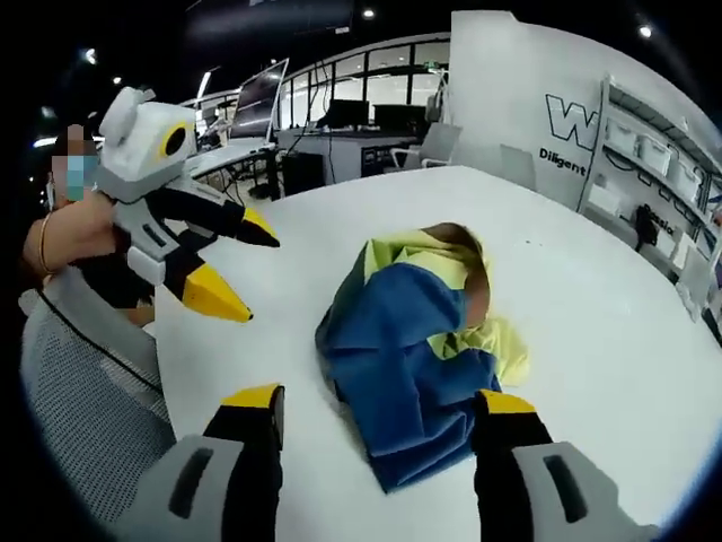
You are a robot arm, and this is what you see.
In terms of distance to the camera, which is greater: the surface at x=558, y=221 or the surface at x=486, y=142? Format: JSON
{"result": "surface at x=486, y=142"}
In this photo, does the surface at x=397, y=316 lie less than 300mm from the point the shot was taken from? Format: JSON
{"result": true}
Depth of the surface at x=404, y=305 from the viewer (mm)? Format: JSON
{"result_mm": 159}
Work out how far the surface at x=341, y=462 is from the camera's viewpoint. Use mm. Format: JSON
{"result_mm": 131}
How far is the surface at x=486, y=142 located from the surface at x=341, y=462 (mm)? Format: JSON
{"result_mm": 2745}
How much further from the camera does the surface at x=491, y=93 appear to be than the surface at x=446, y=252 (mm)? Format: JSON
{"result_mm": 1463}
